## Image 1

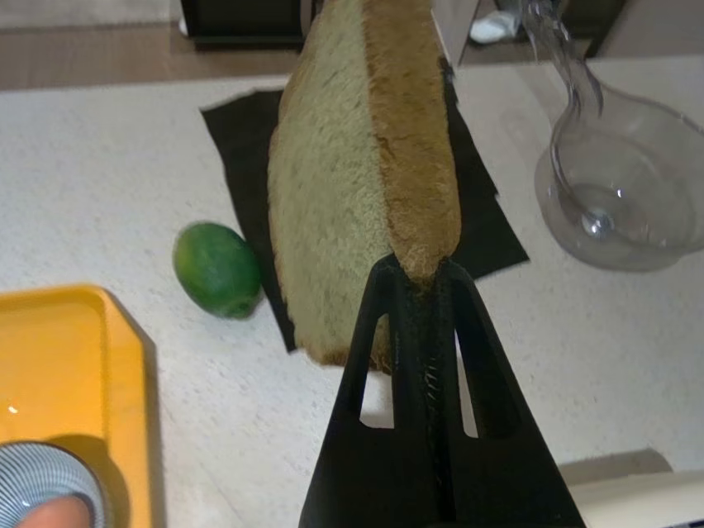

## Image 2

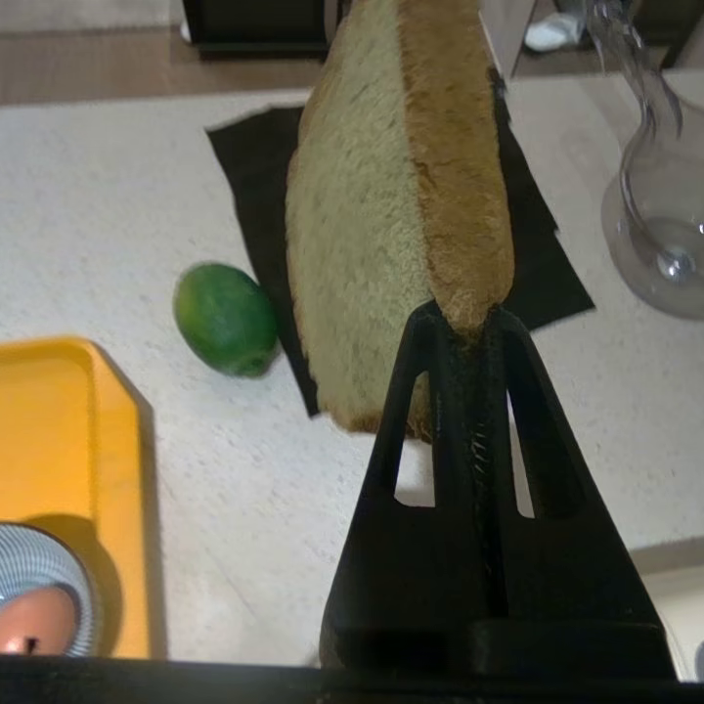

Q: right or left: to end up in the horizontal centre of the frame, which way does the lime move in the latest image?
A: right
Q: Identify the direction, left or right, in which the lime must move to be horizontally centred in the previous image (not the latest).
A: right
